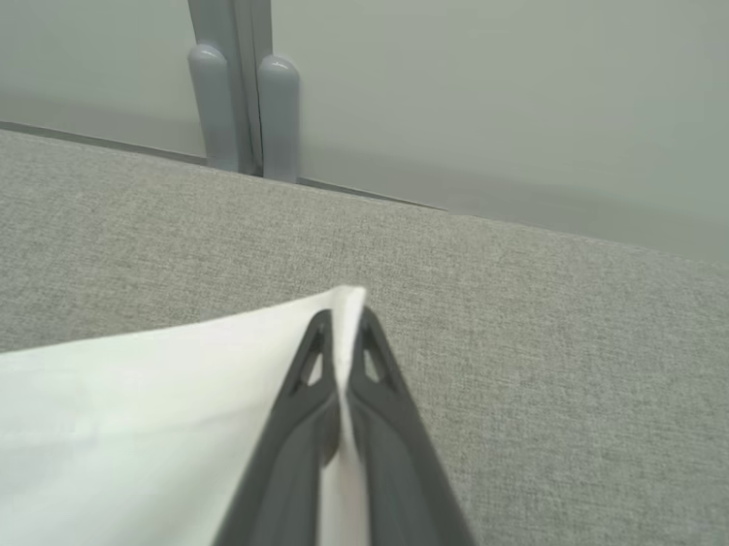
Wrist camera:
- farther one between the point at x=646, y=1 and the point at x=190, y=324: The point at x=646, y=1.
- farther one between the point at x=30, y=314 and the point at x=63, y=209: The point at x=63, y=209.
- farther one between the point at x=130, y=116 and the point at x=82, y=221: The point at x=130, y=116.
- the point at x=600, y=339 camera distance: 19.6 centimetres.
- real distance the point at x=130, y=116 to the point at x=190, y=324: 45.3 centimetres.
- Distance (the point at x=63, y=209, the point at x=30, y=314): 5.3 centimetres.
